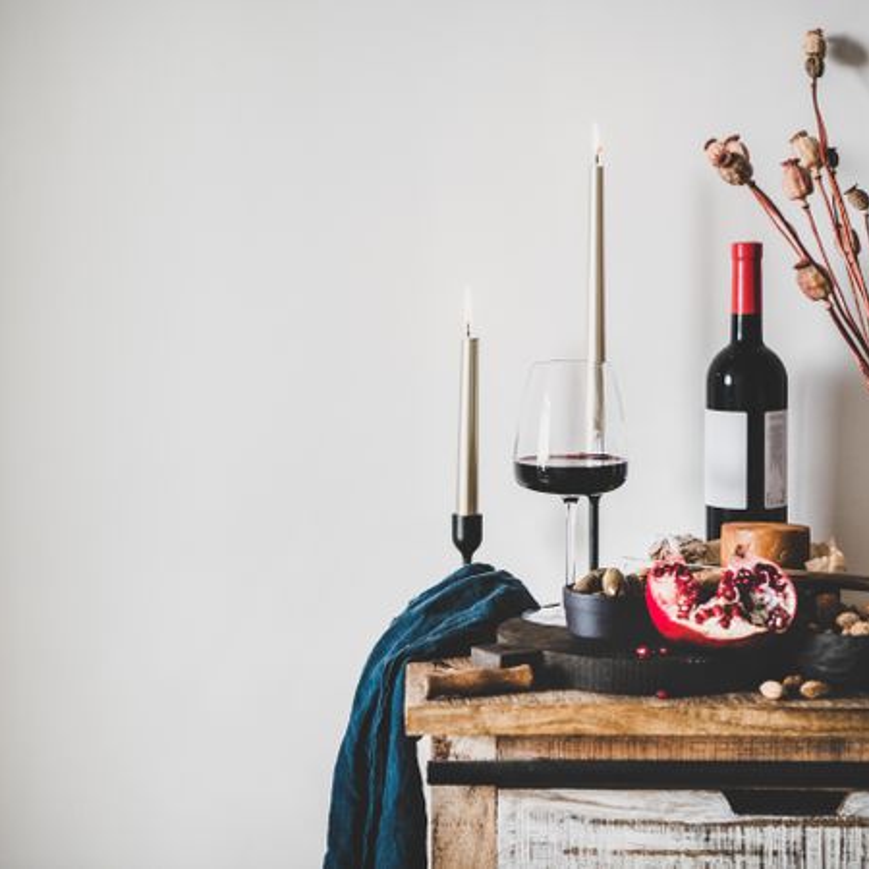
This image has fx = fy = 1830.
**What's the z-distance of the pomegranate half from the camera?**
4.7 ft.

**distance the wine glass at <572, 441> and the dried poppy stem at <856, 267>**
1.0 ft.

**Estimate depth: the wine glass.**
5.4 ft.

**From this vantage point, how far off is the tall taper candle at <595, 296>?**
5.5 ft.

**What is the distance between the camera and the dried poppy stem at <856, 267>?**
5.5 ft.

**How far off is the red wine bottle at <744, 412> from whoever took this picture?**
5.4 ft.

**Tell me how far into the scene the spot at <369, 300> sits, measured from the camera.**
6.0 ft.

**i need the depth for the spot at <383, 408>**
6.1 ft.

